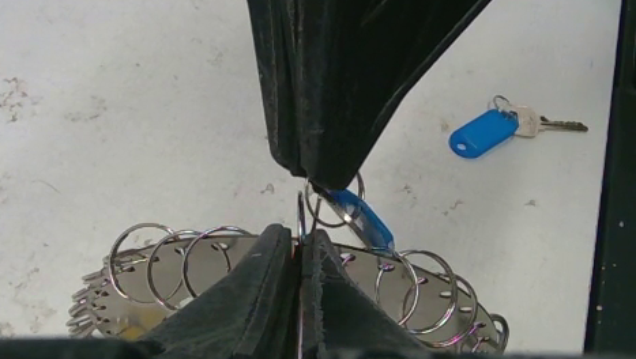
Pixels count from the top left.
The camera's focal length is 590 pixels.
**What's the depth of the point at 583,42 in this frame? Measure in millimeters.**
421 millimeters.

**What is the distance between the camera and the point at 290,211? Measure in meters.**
0.323 meters.

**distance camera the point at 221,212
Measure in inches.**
12.6 inches.

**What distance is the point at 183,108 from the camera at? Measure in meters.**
0.362 meters.

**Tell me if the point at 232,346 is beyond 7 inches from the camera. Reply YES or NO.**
NO.

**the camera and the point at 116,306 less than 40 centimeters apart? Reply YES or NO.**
YES.

